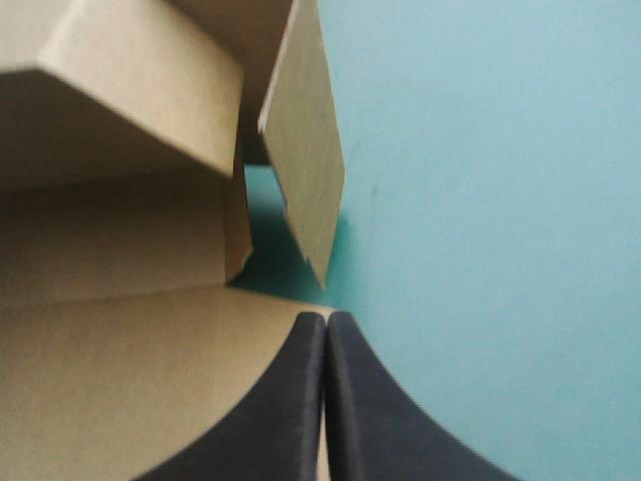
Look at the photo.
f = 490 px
What's the fingertip-to-target distance if the target is the box at (130, 346)? [centimetres] Leave out the unit. 29.4
